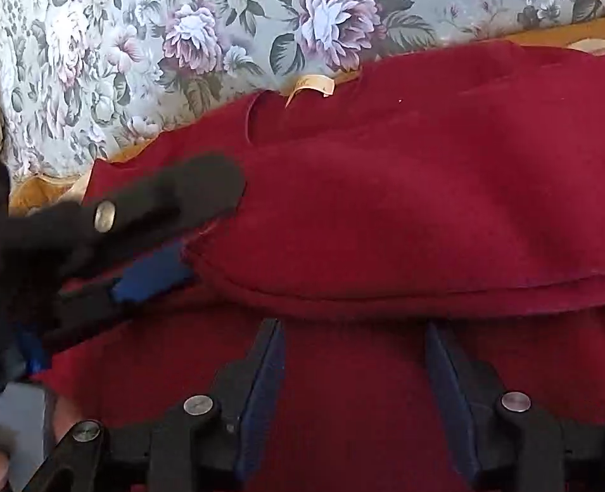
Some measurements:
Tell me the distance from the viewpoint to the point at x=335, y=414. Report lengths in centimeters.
It's 11.1 cm away.

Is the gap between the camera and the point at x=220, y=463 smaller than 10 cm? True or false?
True.

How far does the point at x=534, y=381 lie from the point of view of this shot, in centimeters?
The camera is 8.4 cm from the point at x=534, y=381.

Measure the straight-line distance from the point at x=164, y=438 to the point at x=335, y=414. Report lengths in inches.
Somewhere around 2.3 in.

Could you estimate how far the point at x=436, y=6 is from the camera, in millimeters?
251 mm from the camera.

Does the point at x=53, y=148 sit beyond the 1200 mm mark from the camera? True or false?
False.

